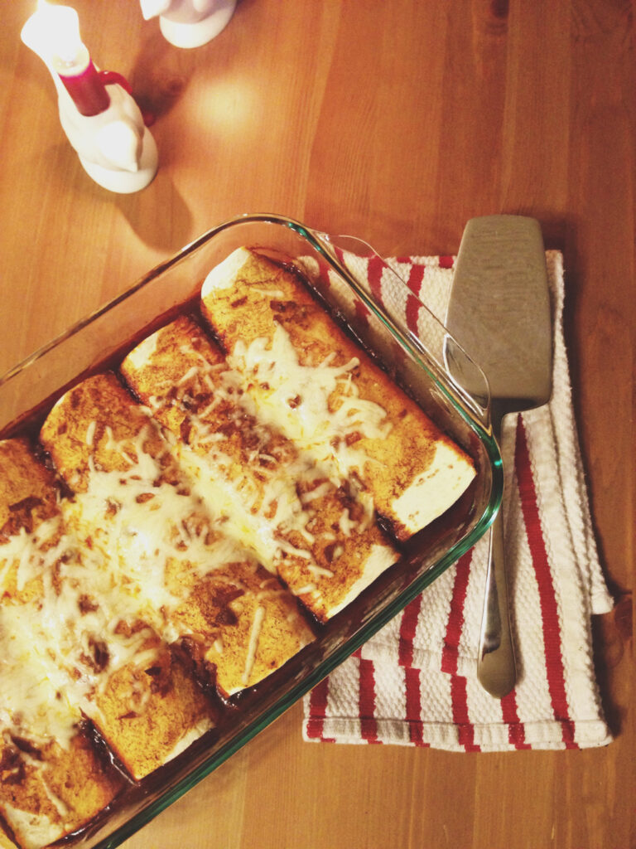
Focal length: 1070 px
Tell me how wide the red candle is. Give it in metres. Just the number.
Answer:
0.019
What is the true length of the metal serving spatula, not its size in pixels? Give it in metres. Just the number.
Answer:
0.266
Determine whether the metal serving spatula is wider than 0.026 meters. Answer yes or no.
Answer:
yes
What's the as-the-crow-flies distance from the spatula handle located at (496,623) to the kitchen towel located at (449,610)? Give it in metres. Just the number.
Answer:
0.027
